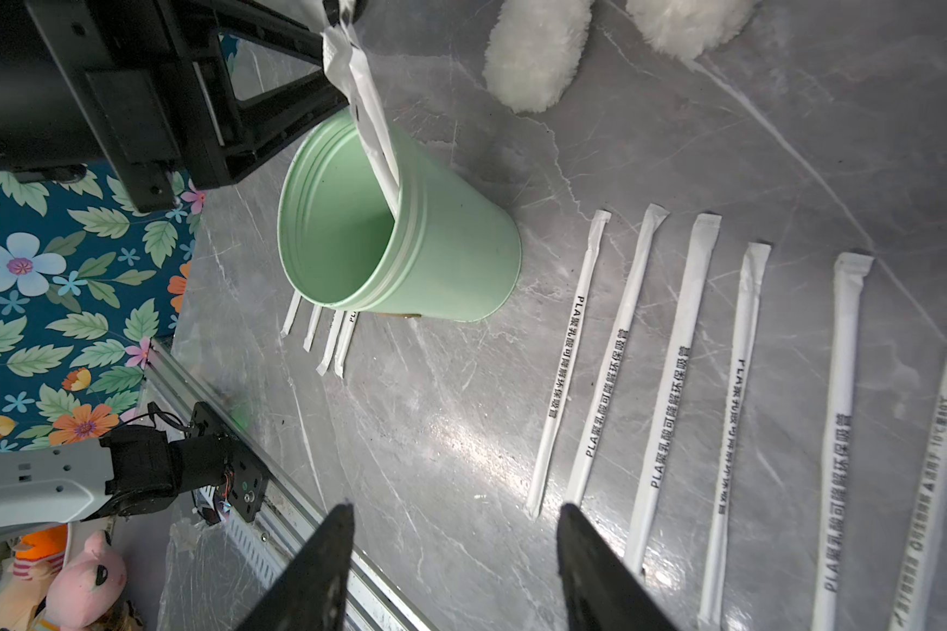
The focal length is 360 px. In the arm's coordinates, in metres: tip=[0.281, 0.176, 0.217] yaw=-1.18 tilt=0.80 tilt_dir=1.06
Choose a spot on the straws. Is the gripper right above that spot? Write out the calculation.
Straws: at (610, 374)
Going straight down, the gripper lands at: (593, 427)
Error right in the image ≈ 0.013 m
Error up in the image ≈ 0.036 m
Image right, in the arm's axes = (cos(yaw), sin(yaw)) = (cos(-1.18), sin(-1.18)) = (0.381, -0.925)
Image up, in the arm's axes = (-sin(yaw), cos(yaw)) = (0.925, 0.381)
Move = error right × image right + error up × image up = 0.013 × (0.381, -0.925) + 0.036 × (0.925, 0.381) = (0.038, 0.002) m
Target = tip + move = (0.281, 0.176) + (0.038, 0.002) = (0.319, 0.178) m
Length of the move = √(0.038² + 0.002²) = 0.038 m
Lined up (within 0.02 m)? 0.038 ≥ 0.02, so no
